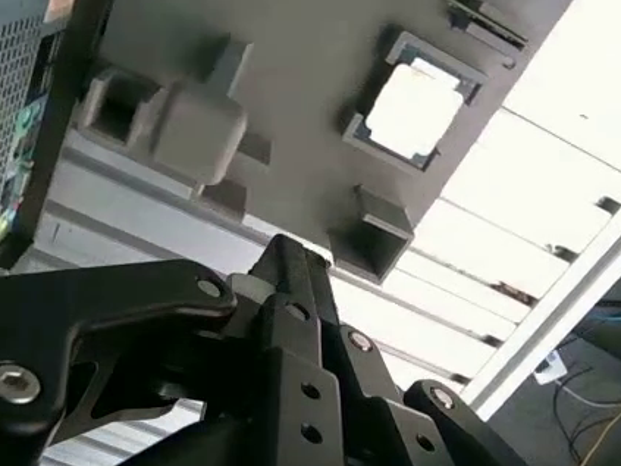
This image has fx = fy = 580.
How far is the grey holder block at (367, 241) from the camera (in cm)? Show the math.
Physical size ≈ 5.1 cm
Opposite edges: (350, 273), (391, 201)
Size in pixels = √((391 - 350)² + (273 - 201)²) = 83 px
Depth = focal length · physical size / size in pixels = 580 · 5.1 / 83 = 35.6 cm
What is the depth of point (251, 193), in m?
0.36
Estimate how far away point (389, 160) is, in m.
0.34
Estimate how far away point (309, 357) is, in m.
0.11
